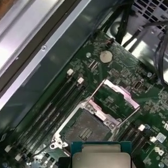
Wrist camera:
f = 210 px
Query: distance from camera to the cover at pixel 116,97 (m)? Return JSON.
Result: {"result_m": 0.327}
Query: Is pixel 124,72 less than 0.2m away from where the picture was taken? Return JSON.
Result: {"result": false}
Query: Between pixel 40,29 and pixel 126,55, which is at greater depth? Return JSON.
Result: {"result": "pixel 126,55"}
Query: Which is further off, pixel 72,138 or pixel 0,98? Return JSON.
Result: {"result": "pixel 72,138"}
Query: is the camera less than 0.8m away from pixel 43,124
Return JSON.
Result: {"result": true}
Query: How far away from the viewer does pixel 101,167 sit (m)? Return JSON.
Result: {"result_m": 0.148}
